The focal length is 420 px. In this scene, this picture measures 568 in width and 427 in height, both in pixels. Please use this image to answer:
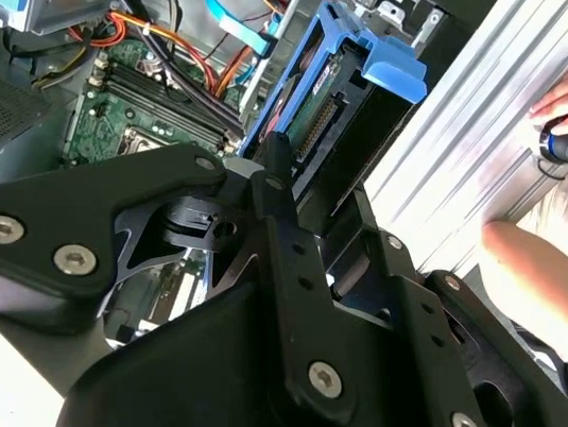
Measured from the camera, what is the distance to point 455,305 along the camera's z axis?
4.35 inches

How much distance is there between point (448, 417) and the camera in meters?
0.07

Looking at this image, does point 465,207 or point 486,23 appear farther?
point 465,207

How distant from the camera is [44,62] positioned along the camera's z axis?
1.387 feet

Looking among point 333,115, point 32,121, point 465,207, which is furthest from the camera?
point 465,207

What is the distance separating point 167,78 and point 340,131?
1.044ft

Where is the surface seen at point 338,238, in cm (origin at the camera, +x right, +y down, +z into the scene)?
(1.8, 0.8, 13.8)

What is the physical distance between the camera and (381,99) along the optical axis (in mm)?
127

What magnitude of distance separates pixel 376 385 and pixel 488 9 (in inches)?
9.56

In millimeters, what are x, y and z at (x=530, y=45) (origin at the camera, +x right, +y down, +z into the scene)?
(245, -167, 413)

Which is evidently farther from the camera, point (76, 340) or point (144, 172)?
point (144, 172)

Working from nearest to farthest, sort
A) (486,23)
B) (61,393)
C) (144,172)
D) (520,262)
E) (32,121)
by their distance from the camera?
(61,393) < (144,172) < (32,121) < (486,23) < (520,262)

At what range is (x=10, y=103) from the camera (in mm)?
377

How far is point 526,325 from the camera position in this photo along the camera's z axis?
0.45 m

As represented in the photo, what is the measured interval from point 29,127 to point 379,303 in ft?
1.22

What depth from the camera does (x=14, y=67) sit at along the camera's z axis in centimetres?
42.7

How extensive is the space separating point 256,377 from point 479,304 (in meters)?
0.07

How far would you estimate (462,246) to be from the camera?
0.55 metres

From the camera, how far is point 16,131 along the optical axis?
13.87 inches

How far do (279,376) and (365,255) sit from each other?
65 millimetres

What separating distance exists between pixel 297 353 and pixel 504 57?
454 millimetres

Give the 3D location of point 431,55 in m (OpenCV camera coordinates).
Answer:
(0.090, -0.097, 0.255)

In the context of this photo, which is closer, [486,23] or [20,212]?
[20,212]
